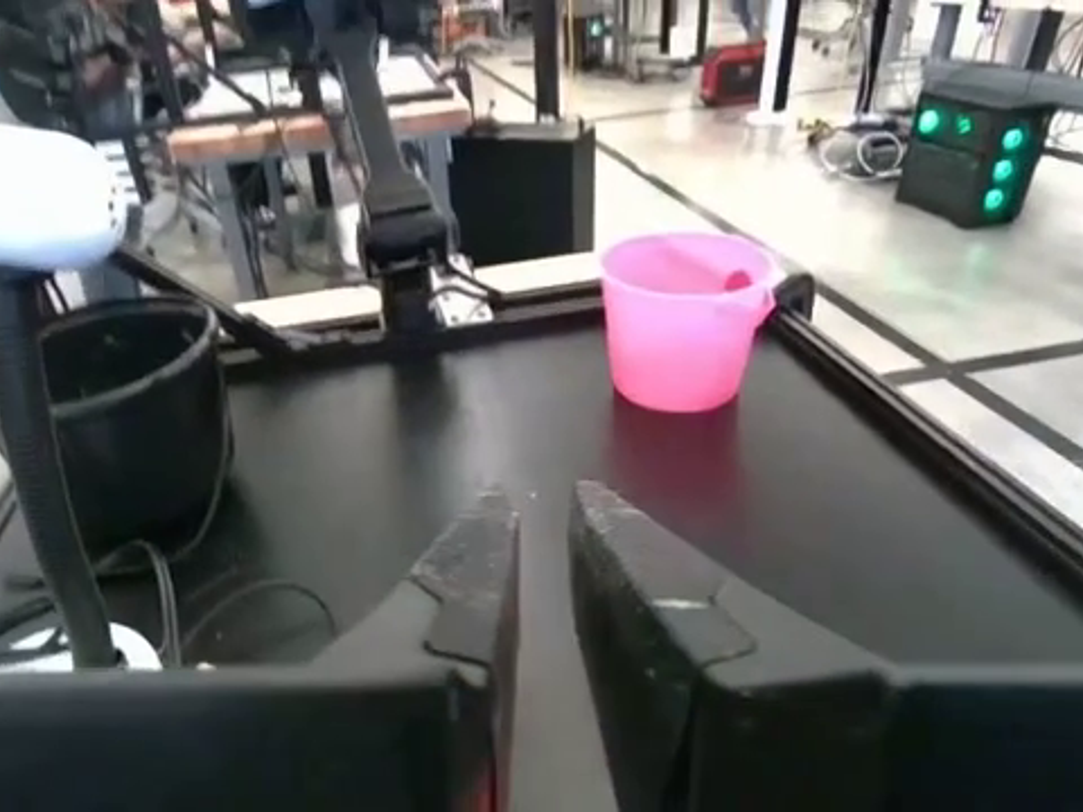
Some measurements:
1. Would you mind estimating how wide the pink cup at 687,368 is?
0.122m
2. How far does the camera sit from the pink cup at 687,368?
0.599m
